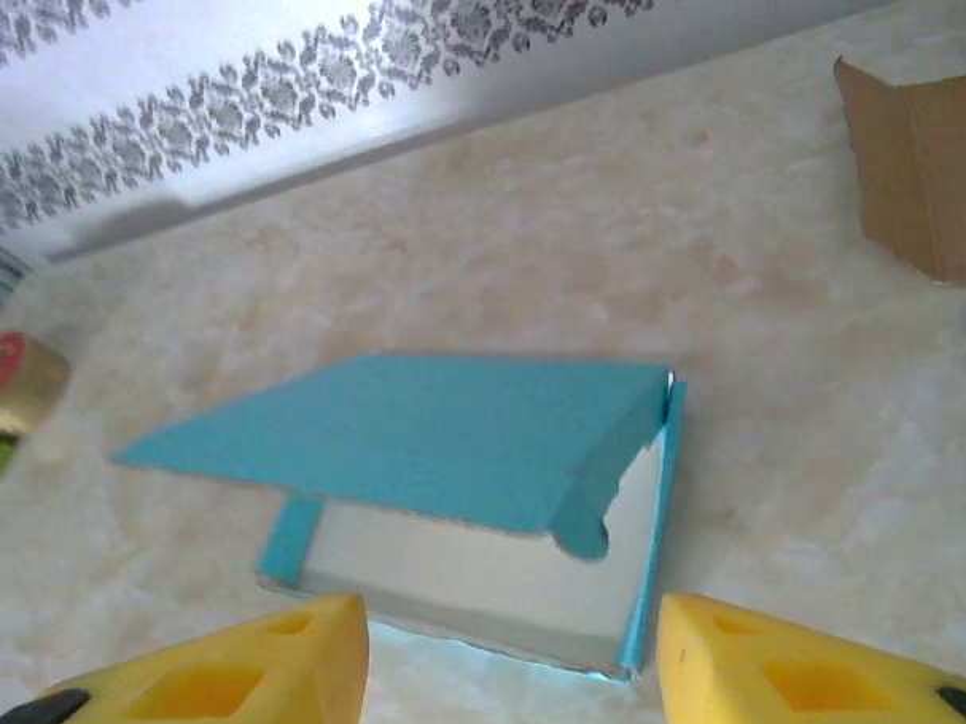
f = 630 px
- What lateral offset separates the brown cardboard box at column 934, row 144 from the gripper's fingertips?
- Probably 22.6 centimeters right.
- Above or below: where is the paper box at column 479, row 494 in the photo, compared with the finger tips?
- The paper box at column 479, row 494 appears above the finger tips in the photo.
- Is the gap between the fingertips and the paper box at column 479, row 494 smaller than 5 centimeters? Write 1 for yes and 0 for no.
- 0
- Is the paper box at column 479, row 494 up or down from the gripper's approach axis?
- You'd move down.
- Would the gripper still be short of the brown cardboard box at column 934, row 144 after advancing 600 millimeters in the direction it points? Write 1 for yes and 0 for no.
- 0
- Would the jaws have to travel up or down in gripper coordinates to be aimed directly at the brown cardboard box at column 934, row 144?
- Move up.
